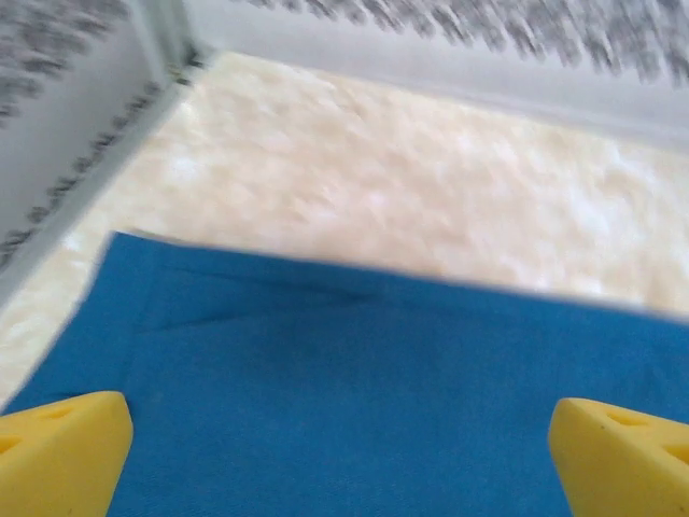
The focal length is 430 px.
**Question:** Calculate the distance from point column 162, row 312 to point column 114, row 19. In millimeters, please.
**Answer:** 278 mm

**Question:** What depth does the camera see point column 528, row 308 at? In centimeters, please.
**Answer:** 26 cm

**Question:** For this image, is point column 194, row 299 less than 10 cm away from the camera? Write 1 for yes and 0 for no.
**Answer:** 0

